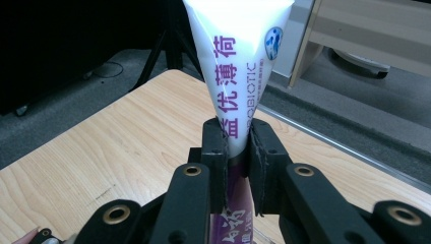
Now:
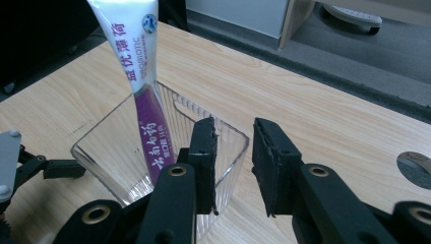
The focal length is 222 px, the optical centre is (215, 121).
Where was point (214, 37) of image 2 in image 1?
hidden
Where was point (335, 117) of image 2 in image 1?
[370, 199]
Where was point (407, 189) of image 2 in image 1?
out of view
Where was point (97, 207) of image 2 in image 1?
on the gripper
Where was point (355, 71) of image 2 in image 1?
[365, 114]
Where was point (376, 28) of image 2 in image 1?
[384, 73]
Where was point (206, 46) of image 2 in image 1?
hidden
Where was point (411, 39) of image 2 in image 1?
[418, 85]
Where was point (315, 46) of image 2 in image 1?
[325, 86]
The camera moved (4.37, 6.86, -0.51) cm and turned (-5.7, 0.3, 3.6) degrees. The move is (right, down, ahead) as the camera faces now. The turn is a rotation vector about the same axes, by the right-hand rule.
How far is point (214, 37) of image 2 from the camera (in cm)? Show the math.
Match in image 1: hidden, so can't triangulate
Depth by eye ~ 148.9 cm
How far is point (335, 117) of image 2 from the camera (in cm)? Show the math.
Match in image 1: (370, 199)
Lens distortion: small
Without the rotation = (370, 199) rotated by (5.7, -0.3, -3.6) degrees = (368, 165)
Parallax in y = 165 - 117 = 48 px
Pixels from centre = 165 - 121 = 44 px
Depth = (focal length * move down - pixels from centre * move ahead) / parallax = (222 * 6.86 - 44 * (-0.51)) / 48 = (1522.92 - (-22.44)) / 48 = 1545.36 / 48 = 32.2 cm
